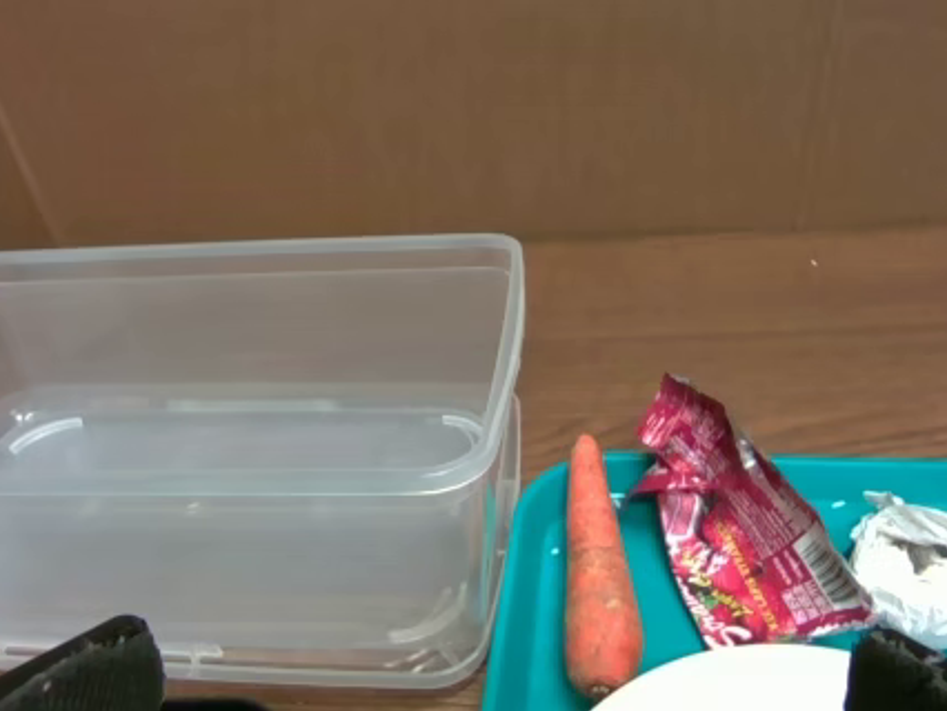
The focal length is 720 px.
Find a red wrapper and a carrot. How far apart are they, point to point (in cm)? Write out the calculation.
Red wrapper: at (768, 587), depth ≈ 27.6 cm
Carrot: at (601, 603), depth ≈ 26.2 cm
Offset in the image plane ≈ 6.6 cm
Depth offset = 27.6 − 26.2 = 1.4 cm
Straight-line distance = √(offset in the image plane² + depth offset²) = √(6.6² + 1.4²) = 6.7 cm
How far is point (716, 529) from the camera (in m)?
0.30
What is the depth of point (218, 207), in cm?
62.2
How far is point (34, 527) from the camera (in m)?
0.25
